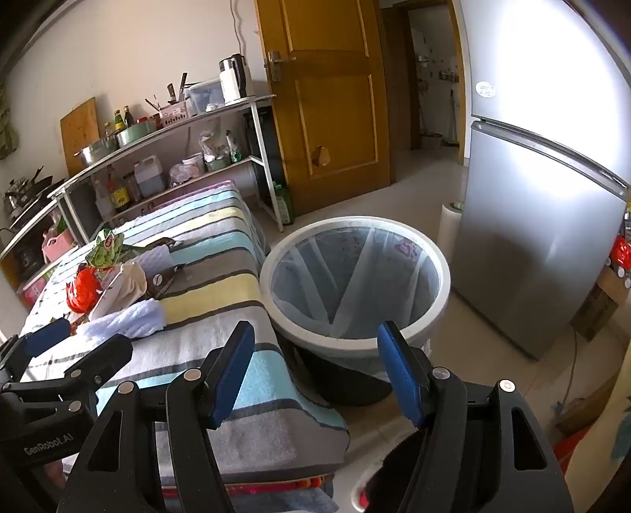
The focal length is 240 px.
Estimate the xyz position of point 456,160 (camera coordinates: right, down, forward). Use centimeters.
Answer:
(158.7, -117.0, 217.3)

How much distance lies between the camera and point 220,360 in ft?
0.27

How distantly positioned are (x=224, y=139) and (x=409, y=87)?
230.1 cm

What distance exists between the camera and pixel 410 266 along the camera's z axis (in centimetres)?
36.1

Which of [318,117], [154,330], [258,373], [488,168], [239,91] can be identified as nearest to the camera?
[258,373]

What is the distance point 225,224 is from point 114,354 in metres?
0.29

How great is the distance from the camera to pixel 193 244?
32.6 centimetres

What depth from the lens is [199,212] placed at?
0.42m

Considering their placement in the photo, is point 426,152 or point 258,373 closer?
point 258,373

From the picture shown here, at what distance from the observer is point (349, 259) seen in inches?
16.58

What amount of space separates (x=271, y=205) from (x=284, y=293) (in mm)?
1111

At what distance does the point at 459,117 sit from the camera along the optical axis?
2564mm

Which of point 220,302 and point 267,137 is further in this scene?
point 267,137

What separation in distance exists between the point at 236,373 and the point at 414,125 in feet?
10.22

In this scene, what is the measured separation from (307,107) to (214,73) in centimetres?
63.8

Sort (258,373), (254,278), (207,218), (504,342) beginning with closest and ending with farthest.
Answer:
1. (258,373)
2. (254,278)
3. (207,218)
4. (504,342)

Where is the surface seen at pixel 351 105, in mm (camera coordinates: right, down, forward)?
(228, -948, 1205)

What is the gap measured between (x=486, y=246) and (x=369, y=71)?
1.25m

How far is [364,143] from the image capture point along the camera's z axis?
1.38 metres

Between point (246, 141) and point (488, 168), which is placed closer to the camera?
point (488, 168)

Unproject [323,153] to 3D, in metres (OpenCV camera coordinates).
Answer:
(0.058, -0.647, 1.304)

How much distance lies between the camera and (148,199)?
110.3 centimetres

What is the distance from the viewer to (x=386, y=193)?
156.9cm
